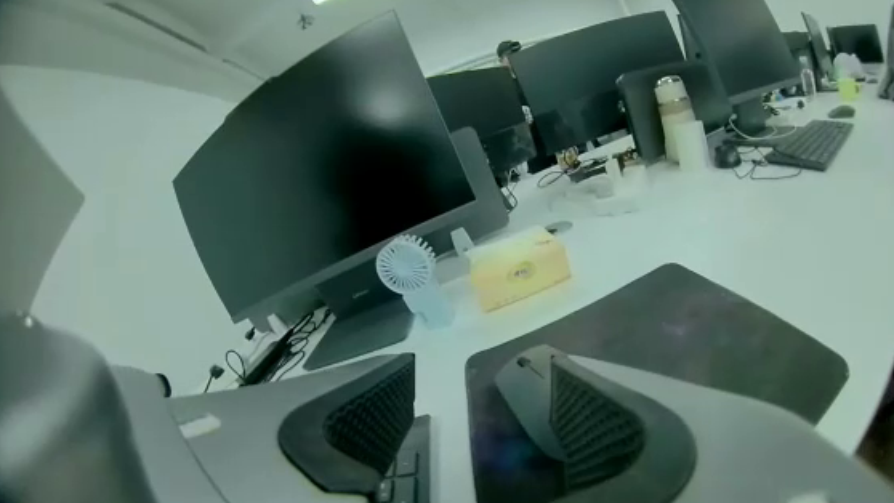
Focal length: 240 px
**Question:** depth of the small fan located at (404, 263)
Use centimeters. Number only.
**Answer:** 28.4

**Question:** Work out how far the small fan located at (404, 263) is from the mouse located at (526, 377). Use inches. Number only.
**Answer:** 7.4

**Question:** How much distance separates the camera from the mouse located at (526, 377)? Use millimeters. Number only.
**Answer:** 165

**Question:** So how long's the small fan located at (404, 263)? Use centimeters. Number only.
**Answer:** 12.4

